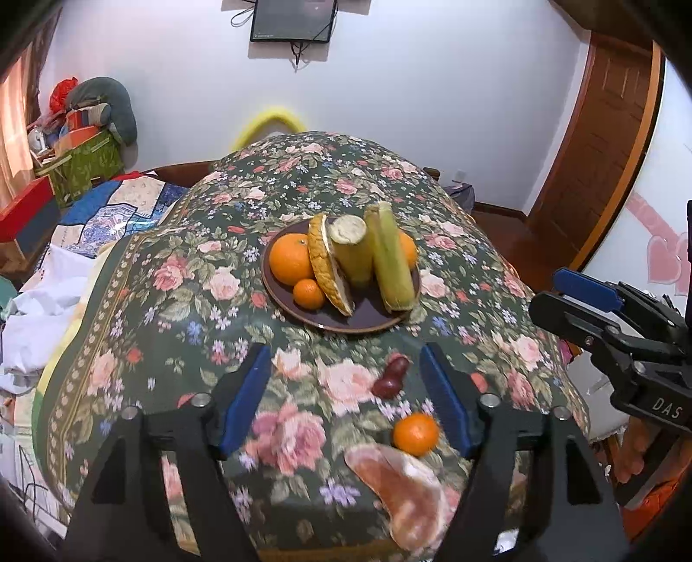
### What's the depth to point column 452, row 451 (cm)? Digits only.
18.1

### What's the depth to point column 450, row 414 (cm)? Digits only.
7.4

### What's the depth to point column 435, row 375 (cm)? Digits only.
9.4

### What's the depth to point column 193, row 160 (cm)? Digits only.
127.9

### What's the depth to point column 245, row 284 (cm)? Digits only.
28.4

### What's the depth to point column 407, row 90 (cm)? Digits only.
121.7

